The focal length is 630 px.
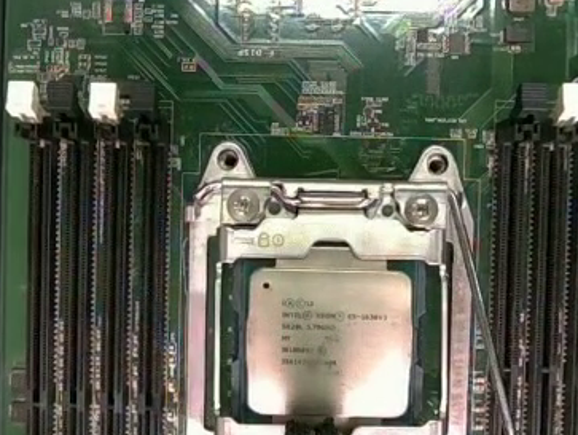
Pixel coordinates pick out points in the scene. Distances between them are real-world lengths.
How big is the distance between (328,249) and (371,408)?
43mm

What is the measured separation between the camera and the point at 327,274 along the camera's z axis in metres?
0.164

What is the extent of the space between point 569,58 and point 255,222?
96 mm

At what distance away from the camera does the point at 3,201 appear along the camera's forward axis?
171 millimetres

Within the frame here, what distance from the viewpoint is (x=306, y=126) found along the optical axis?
172mm

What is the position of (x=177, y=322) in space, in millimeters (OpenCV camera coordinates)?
(-30, 29, 171)

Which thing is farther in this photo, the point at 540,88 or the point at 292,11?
the point at 292,11

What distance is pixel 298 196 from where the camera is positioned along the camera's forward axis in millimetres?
166

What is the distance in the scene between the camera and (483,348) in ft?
0.557

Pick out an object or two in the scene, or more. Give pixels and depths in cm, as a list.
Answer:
- motherboard (301, 19): 17.3 cm
- cpu (328, 344): 16.3 cm

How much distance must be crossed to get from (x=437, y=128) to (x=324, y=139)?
31 millimetres

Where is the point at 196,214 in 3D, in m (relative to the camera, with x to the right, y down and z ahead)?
(-0.025, -0.001, 0.170)

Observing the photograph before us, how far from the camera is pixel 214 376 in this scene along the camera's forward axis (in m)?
0.170

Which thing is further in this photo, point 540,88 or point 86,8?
point 86,8

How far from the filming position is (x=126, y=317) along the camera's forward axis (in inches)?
6.72

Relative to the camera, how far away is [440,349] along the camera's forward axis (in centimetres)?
16.9

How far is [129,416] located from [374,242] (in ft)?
0.268
